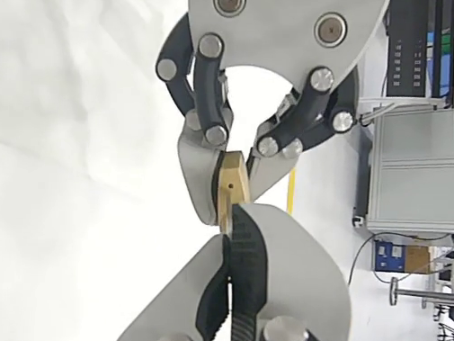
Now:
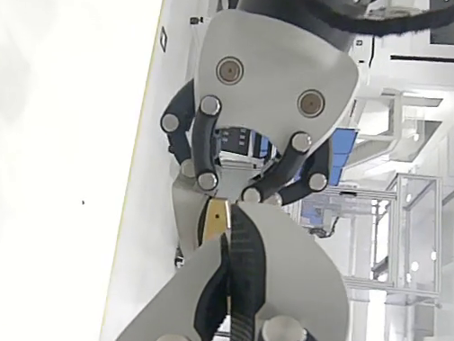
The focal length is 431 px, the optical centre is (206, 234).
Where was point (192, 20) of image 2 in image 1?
out of view
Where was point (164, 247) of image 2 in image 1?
[341, 208]
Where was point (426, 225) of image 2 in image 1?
out of view
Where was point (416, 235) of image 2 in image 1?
out of view
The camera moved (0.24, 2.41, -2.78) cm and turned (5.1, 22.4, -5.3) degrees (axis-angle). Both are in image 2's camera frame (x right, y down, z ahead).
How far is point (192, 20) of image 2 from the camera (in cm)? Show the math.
Same point in image 1: out of view, so can't triangulate
Depth ~ 329.2 cm
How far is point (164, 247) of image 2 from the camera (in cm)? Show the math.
Same point in image 1: (341, 208)
Lens distortion: small
With the camera's turn undone = (341, 208) rotated by (-5.1, -22.4, 5.3) degrees = (168, 251)
Parallax in x = 168 - 164 = 4 px, too small to triangulate
Depth ~ 321.0 cm
